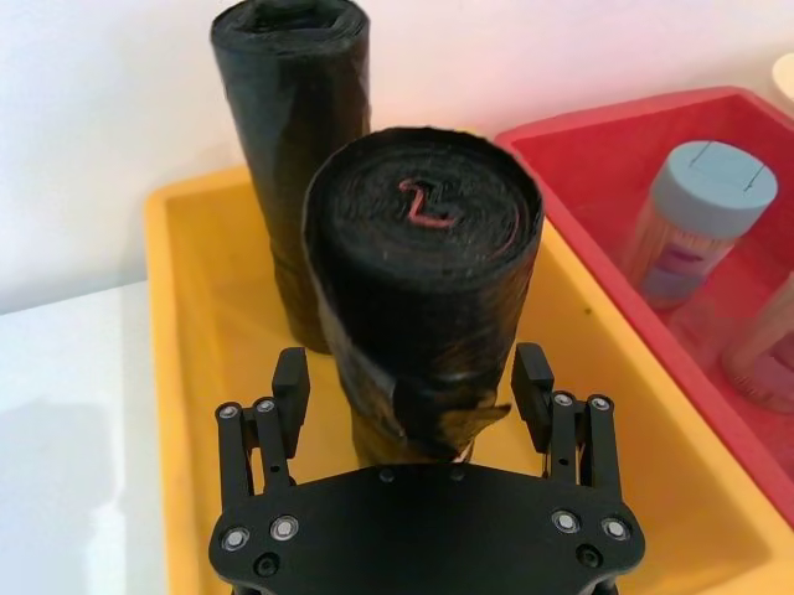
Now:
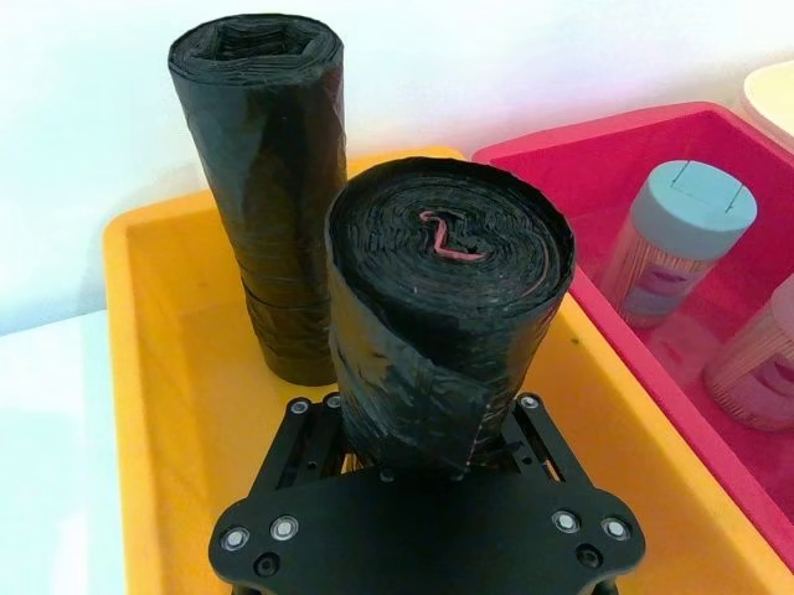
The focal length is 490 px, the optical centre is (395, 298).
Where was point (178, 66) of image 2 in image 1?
[219, 38]
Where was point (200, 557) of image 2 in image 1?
hidden
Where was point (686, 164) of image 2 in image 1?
[707, 144]
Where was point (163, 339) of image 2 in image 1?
[197, 304]
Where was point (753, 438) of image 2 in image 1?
[769, 417]
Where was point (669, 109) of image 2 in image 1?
[694, 93]
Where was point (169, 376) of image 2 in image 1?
[202, 338]
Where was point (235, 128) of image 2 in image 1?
[269, 96]
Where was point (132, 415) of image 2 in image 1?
[170, 365]
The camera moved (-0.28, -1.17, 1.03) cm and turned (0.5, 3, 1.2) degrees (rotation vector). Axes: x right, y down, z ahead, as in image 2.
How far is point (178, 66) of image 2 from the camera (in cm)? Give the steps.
Match in image 1: (219, 38)
Lens distortion: small
Corrected for the turn = (219, 38) rotated by (-0.5, -3, -1.2) degrees = (185, 42)
Disparity in y = 42 - 66 = -24 px
Pixels from centre = 42 - 298 = -256 px
Depth = (focal length * move down - pixels from centre * move ahead) / disparity = (490 * (-1.17) - (-256) * 1.03) / (-24) = (-573.3 - (-263.68)) / (-24) = -309.62 / (-24) = 12.9 cm
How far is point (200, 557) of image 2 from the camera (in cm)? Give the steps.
Match in image 1: hidden, so can't triangulate
Estimated depth ≈ 17.5 cm
